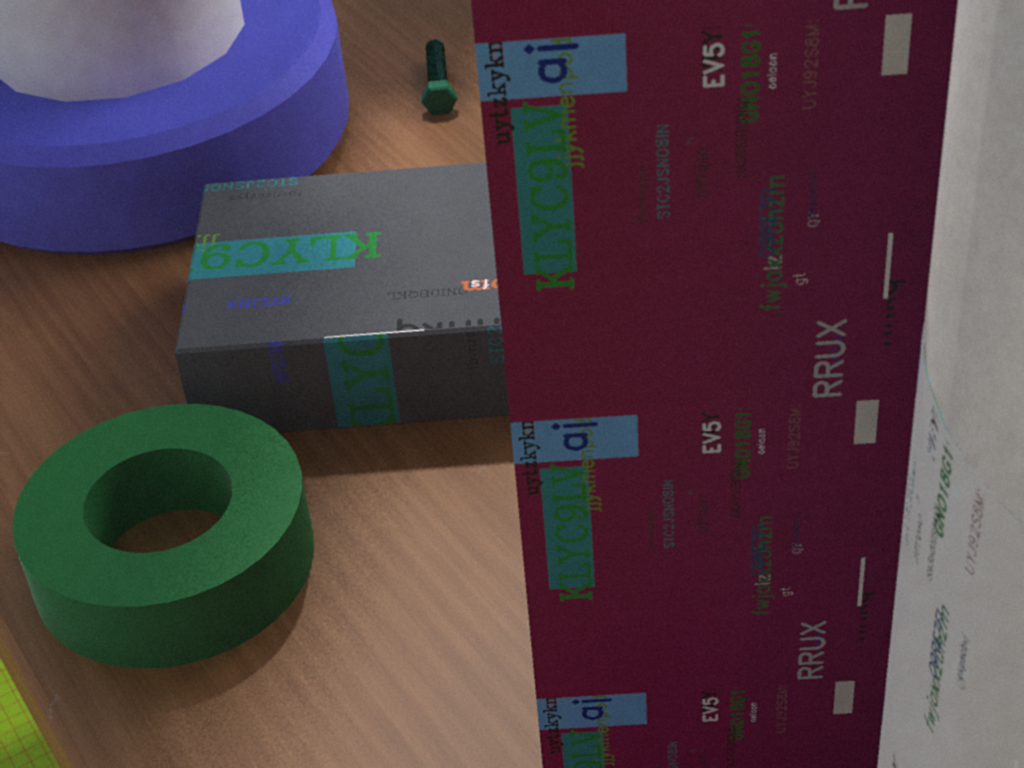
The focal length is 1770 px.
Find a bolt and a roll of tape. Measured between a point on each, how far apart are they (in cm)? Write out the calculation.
Bolt: pixel (437, 83), depth ≈ 51.9 cm
Roll of tape: pixel (183, 582), depth ≈ 35.8 cm
Gap in the image plane ≈ 13.6 cm
Depth gap = 51.9 - 35.8 = 16.1 cm
Distance = √(gap in the image plane² + depth gap²) = √(13.6² + 16.1²) = 21.1 cm
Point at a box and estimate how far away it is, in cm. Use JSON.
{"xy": [346, 300], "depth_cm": 41.2}
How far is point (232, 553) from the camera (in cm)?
36.3
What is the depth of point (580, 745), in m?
0.30
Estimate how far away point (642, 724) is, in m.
0.29
